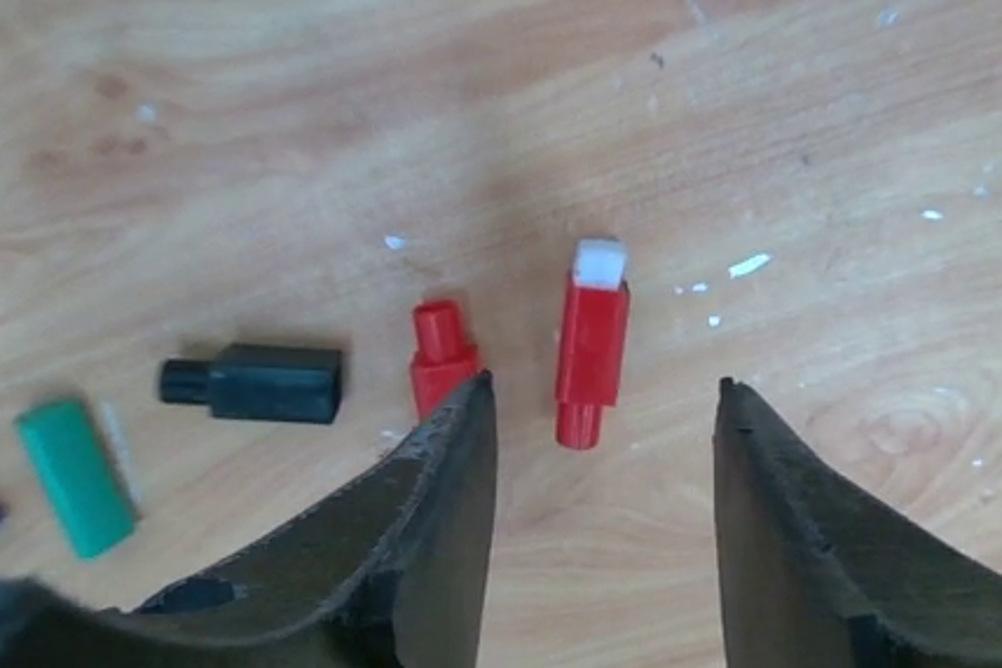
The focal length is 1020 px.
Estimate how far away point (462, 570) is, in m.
0.107
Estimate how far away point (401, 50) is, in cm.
18.8
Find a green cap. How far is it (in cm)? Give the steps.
Pixel: (57, 430)
Opposite edges: (45, 406), (110, 546)
Apparent span = √((110 − 45)² + (546 − 406)²) = 154 px
True span ≈ 3.0 cm
Depth = focal length × true span / apparent span = 1020 × 3.0 / 154 = 19.9 cm
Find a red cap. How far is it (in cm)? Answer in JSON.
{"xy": [436, 322], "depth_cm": 19.2}
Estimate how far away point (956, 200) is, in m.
0.204
